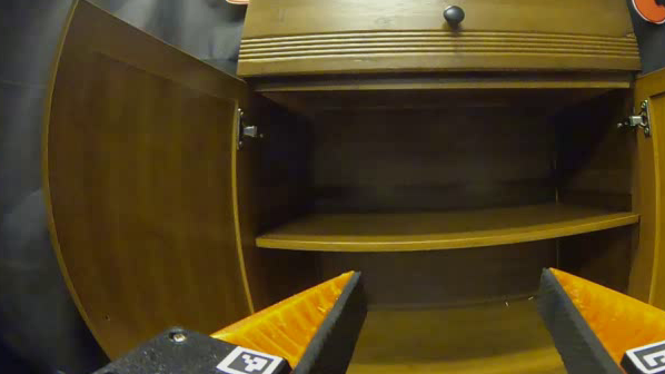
Q: Range to pixel (185, 72)? Use cm. Use a full sentence.
A: The camera is separated from pixel (185, 72) by 30.9cm.
Q: Pixel (337, 159): how much farther than pixel (254, 47)? Use cm. Use a full sentence.
A: Along the viewing axis, pixel (337, 159) lies beyond pixel (254, 47) by 32.9cm.
Q: What's the depth of pixel (209, 247) in this frame? Use cm. Use a full sentence.
A: The z-distance from the camera to pixel (209, 247) is 36.1cm.
Q: Tell me how far it is between pixel (337, 159) and pixel (573, 227). Use cm. Use a full sentence.
A: As the crow flies, pixel (337, 159) to pixel (573, 227) is 48.0cm.
Q: Checking: how far is pixel (573, 227) from my camera right now? Use cm. Use a full sentence.
A: In camera coordinates, pixel (573, 227) has a depth of 36.8cm.
